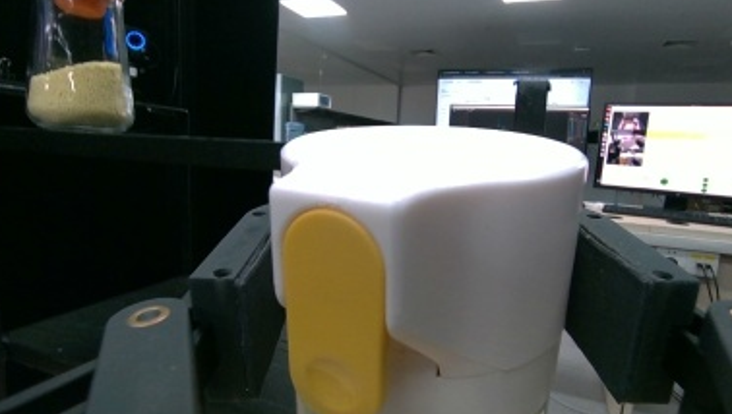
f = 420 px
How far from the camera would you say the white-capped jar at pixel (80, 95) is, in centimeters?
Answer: Approximately 28.3 centimeters
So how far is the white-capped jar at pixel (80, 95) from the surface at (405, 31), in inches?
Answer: Approximately 186.2 inches
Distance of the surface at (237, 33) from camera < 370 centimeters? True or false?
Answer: True
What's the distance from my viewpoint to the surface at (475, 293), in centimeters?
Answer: Approximately 6.2 centimeters
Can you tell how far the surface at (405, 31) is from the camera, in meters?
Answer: Approximately 4.588 meters
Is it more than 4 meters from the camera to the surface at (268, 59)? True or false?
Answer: False
